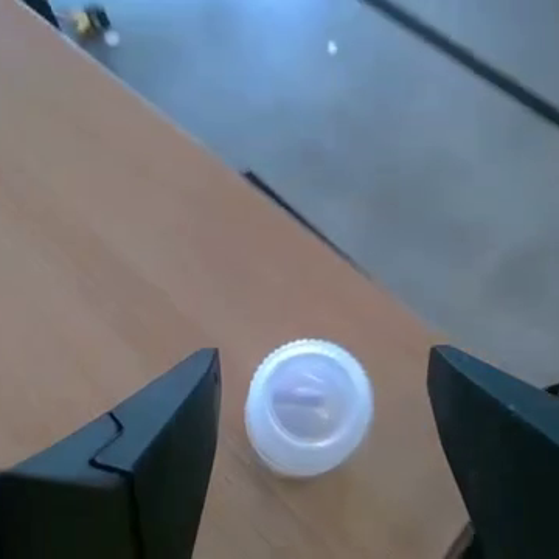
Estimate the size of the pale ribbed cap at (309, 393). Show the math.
True size ≈ 3.5 cm
Edges: (309, 339), (309, 475)
Size in the image = 475 − 339 = 136 px
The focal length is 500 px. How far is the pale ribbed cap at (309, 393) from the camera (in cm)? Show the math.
Depth = focal length × true size / size in the image = 500 × 3.5 / 136 = 12.9 cm
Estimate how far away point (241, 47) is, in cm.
159.3
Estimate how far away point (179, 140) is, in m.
0.230
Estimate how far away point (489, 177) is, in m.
1.444
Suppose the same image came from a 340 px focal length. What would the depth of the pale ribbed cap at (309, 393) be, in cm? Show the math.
Depth = focal length × true size / size in the image = 340 × 3.5 / 136 = 8.8 cm
